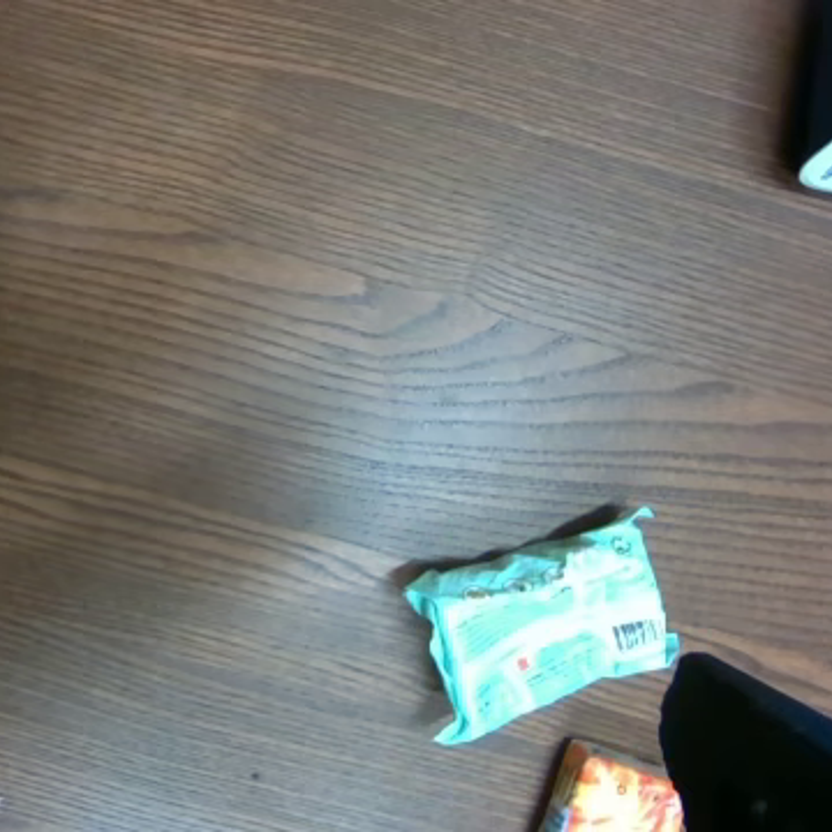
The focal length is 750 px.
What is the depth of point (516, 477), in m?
0.360
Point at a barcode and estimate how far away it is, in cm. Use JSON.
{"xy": [636, 634], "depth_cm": 34.3}
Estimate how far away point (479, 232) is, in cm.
35.8
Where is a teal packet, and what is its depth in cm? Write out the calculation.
Position in the image: (544, 615)
Opposite edges: (521, 549), (565, 695)
Span in pixels = √((565 - 521)² + (695 - 549)²) = 152 px
Actual span ≈ 6.9 cm
Distance from the camera = focal length × actual span / span in pixels = 750 × 6.9 / 152 = 34.0 cm
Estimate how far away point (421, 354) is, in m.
0.356
